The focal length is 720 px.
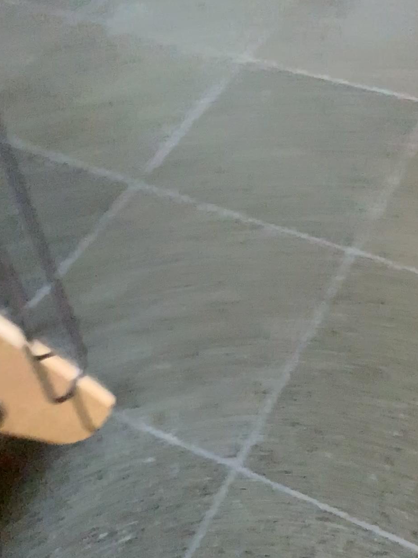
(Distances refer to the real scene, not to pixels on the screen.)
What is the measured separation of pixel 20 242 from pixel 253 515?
101 cm

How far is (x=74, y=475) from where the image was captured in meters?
1.52

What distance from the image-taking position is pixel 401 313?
174 centimetres

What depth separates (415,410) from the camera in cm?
155

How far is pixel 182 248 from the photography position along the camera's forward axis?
1945 mm

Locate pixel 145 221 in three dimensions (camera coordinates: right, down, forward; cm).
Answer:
(-18, -16, 202)

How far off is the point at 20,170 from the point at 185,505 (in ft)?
3.87

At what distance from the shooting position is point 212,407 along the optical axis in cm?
160

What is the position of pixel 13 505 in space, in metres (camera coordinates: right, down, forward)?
(-0.40, 0.47, 1.49)

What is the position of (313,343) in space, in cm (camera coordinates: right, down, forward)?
(25, 15, 170)

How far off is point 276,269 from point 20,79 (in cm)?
124

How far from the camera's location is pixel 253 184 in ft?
6.85

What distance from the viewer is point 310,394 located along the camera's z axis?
5.27 ft

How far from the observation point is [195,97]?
2.40 m

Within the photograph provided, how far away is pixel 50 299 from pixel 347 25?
4.98 feet

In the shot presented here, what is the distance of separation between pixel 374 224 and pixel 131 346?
73 cm

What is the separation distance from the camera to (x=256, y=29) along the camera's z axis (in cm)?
265

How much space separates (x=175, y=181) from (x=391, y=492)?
3.61 feet
